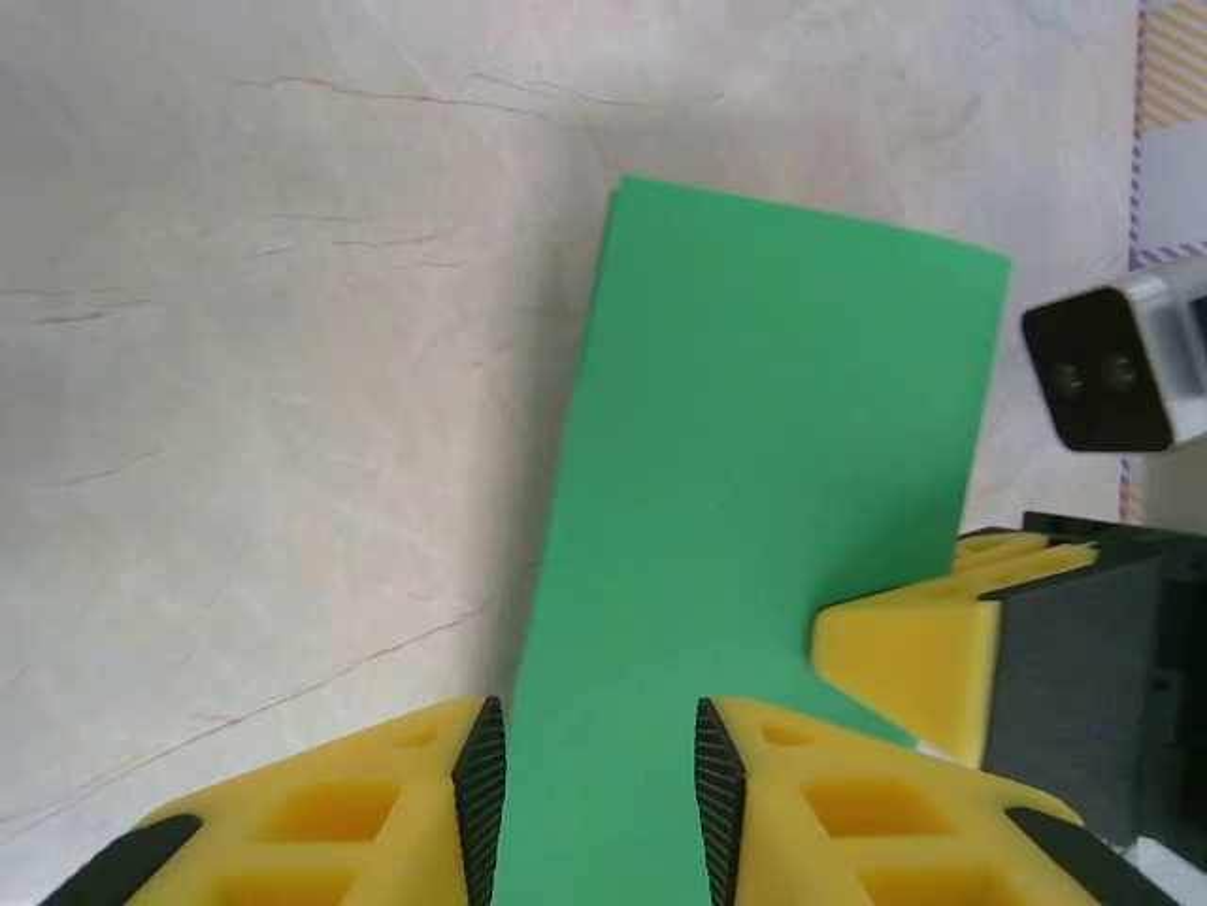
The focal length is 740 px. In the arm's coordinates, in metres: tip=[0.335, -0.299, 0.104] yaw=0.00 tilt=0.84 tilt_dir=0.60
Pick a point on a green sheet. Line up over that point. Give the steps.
Green sheet: pixel (768, 442)
Where the gripper would land: (324, 619)
Error right in the image: about 0.080 m
Error up in the image: about 0.036 m
Image right, in the arm's axes = (cos(yaw), sin(yaw)) = (cos(0.00), sin(0.00)) = (1.000, 0.000)
Image up, in the arm's axes = (-sin(yaw), cos(yaw)) = (0.000, 1.000)
Move = error right * image right + error up * image up = 0.080 * (1.000, 0.000) + 0.036 * (0.000, 1.000) = (0.080, 0.036) m
Goal = tip + move = (0.335, -0.299) + (0.080, 0.036) = (0.415, -0.263) m
Distance to move = sqrt(0.080^2 + 0.036^2) = 0.088 m
Lined up before moving (within 0.02 m)? 0.088 >= 0.02, so no
